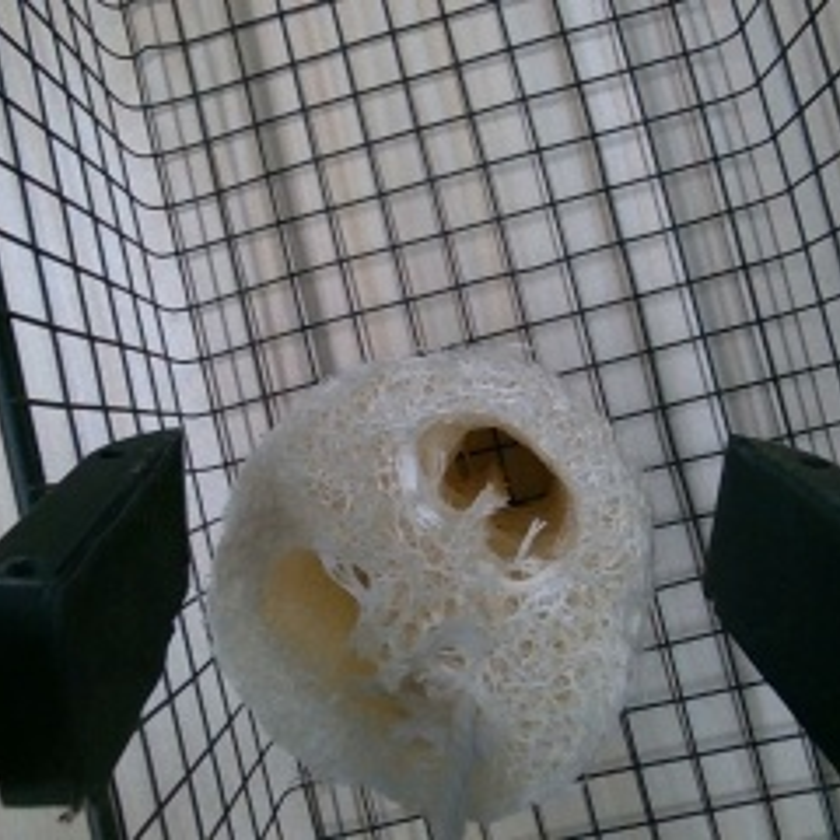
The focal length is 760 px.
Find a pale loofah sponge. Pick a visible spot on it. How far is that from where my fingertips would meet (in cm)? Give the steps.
Where the fingertips would meet: pixel (433, 464), depth ~ 11.2 cm
Pale loofah sponge: pixel (428, 596), depth ~ 9.8 cm
Ahead = object depth - fingertip depth = 9.8 - 11.2 = -1.4 cm
Right of the fingertips ~ -0.2 cm
Down from the fingertips ~ 1.6 cm
Distance = sqrt(ahead**2 + right**2 + down**2) = sqrt((-1.4)**2 + (-0.2)**2 + 1.6**2) = 2.1 cm
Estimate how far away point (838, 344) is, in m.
0.171
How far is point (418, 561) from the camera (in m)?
0.100
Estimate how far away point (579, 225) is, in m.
0.178
